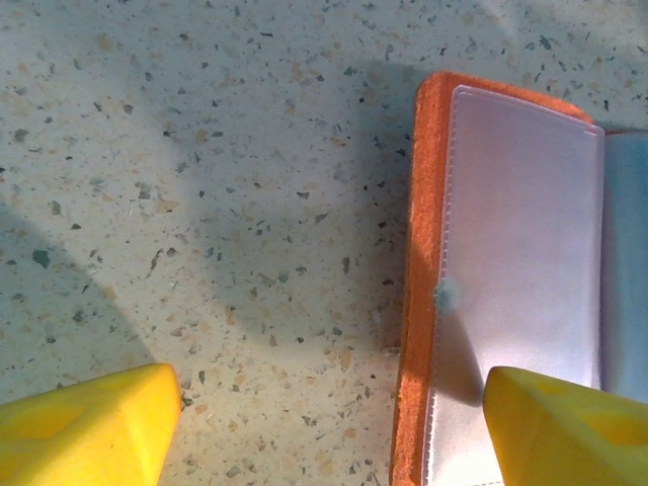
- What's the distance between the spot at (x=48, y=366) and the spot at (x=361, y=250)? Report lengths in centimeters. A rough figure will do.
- It comes to 8 cm.
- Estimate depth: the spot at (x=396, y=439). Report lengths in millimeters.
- About 93 mm.
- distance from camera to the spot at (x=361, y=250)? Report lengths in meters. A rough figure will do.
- The spot at (x=361, y=250) sits about 0.11 m away.
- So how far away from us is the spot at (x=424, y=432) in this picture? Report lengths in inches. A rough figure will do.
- The camera is 4 in from the spot at (x=424, y=432).
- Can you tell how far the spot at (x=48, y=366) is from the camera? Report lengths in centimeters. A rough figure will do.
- Roughly 9 cm from the viewpoint.
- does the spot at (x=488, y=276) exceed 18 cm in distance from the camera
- no
